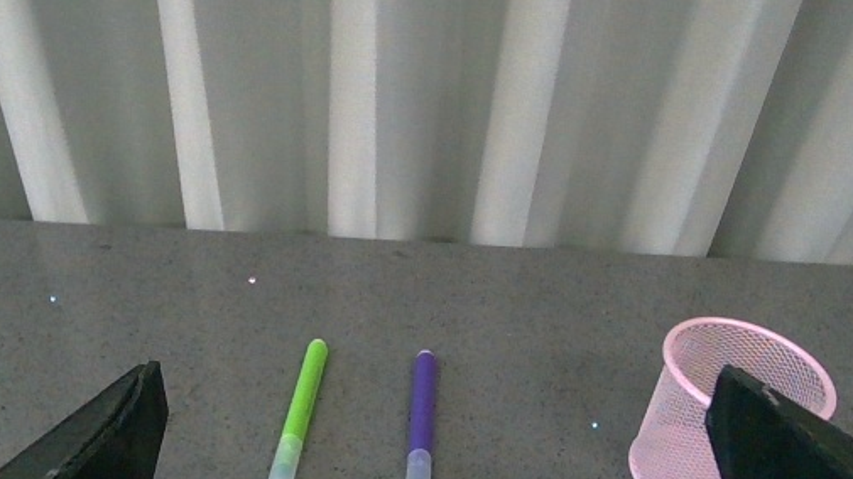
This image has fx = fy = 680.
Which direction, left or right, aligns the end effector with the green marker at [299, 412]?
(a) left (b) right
(a)
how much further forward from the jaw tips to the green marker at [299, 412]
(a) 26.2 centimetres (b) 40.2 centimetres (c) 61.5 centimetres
(a)
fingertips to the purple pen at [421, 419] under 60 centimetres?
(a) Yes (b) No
(a)
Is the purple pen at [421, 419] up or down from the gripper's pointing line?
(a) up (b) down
(b)
